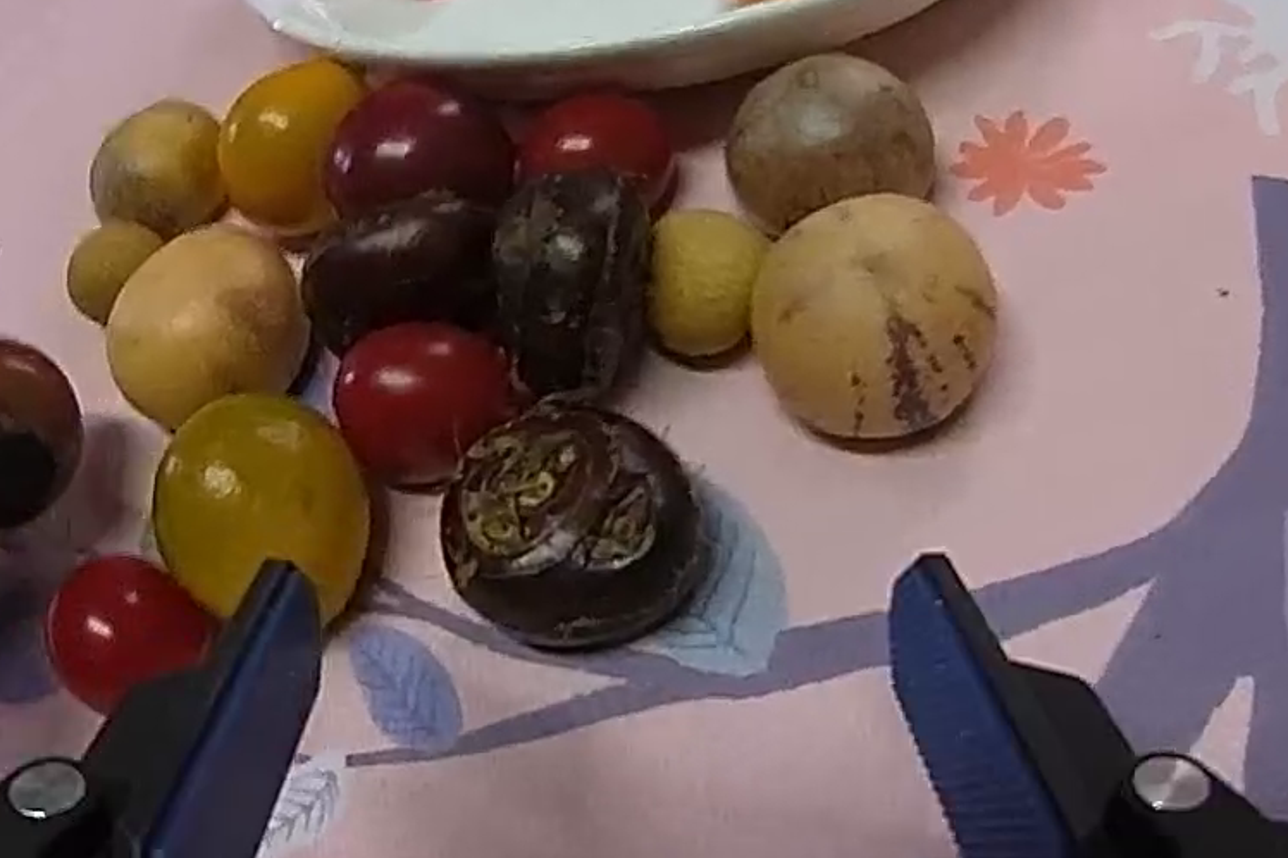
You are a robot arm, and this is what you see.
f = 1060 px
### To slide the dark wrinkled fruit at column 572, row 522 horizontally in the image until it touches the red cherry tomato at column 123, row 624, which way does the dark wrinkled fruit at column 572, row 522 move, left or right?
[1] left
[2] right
[1]

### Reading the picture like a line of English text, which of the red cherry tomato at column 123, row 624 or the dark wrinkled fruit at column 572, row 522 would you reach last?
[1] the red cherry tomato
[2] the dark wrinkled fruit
[2]

